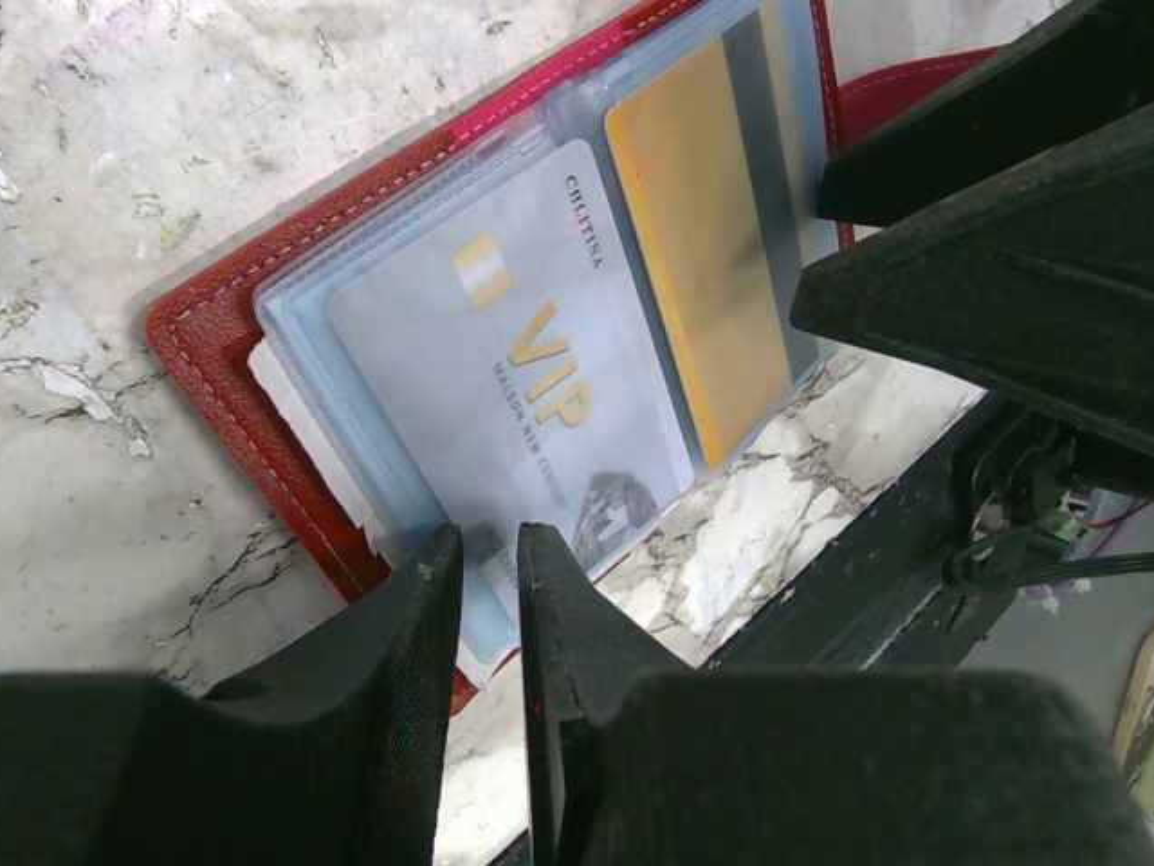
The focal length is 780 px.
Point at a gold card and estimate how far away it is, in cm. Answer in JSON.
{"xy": [704, 154], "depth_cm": 15.8}
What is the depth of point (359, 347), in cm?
12.5
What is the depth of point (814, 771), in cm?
3.1
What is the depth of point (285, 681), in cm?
7.5
